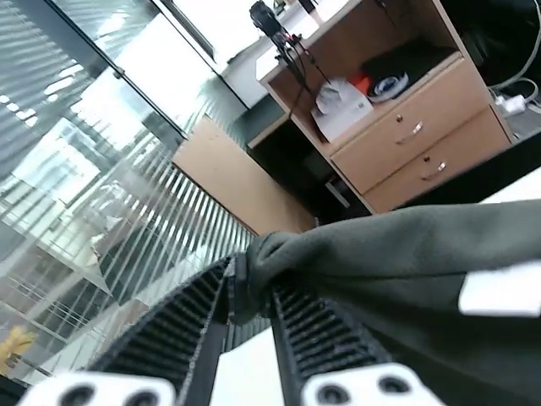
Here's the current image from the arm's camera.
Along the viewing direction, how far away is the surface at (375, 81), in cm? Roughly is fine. Roughly 155 centimeters.
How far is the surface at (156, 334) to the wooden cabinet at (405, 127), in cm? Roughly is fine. About 150 centimeters.
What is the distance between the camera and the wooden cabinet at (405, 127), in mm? Roughly 1443 millimeters from the viewpoint.
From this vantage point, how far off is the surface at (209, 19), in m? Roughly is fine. 2.20 meters.
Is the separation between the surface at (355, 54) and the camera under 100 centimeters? Nope.
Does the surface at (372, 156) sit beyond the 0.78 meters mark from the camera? Yep.
